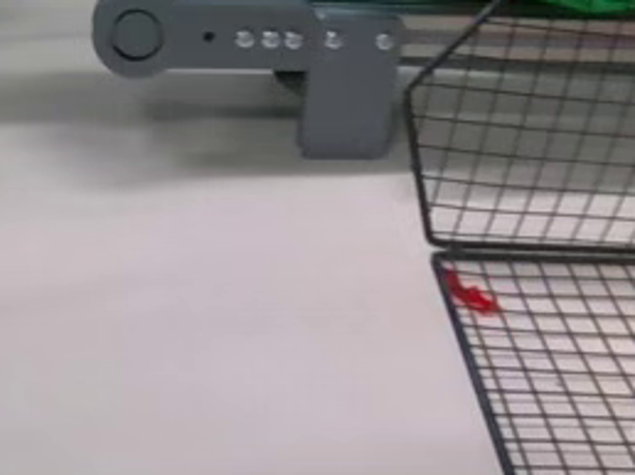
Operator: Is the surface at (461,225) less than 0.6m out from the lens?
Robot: yes
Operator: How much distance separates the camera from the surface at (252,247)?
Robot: 41.4cm
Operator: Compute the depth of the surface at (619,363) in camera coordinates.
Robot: 37.0cm
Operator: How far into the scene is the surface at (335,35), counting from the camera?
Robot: 45.6cm
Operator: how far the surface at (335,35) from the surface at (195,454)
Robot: 22.4cm
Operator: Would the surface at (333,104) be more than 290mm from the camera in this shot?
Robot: yes
